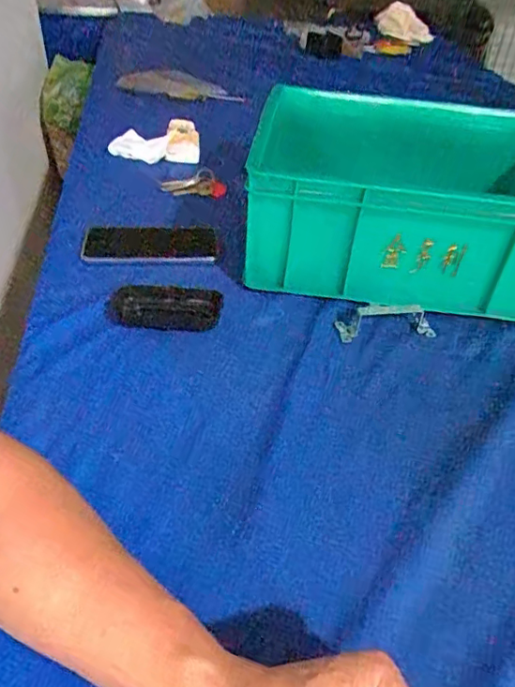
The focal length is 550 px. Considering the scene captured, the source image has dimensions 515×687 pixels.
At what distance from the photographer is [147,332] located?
593mm

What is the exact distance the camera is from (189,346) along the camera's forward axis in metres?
0.59

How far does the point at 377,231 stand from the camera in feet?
1.91

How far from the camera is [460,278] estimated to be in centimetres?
59.5

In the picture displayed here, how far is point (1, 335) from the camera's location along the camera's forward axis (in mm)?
1260

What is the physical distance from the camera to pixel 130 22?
158.2cm

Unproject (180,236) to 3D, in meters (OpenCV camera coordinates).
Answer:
(-0.110, -0.153, 0.787)

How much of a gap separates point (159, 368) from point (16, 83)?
4.135ft

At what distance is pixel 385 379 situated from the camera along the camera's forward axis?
59.6cm

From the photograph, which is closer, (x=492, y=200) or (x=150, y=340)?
(x=492, y=200)

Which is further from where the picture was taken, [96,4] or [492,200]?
[96,4]

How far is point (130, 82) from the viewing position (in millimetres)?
1157

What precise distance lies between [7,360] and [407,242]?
3.307ft

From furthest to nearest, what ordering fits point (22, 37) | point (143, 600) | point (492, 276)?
point (22, 37) → point (492, 276) → point (143, 600)

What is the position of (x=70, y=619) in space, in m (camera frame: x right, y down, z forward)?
(-0.105, 0.156, 0.309)

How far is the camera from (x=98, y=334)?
61.0 cm

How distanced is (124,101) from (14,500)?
103.7cm

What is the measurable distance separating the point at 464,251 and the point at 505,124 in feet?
1.03

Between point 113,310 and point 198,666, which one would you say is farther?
point 113,310

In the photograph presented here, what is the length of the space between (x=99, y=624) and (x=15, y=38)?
5.303 ft

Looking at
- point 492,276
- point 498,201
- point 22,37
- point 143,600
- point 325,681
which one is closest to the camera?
point 325,681

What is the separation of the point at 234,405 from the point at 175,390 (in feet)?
0.22

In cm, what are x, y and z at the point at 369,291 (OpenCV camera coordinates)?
(12.9, -6.0, 63.7)
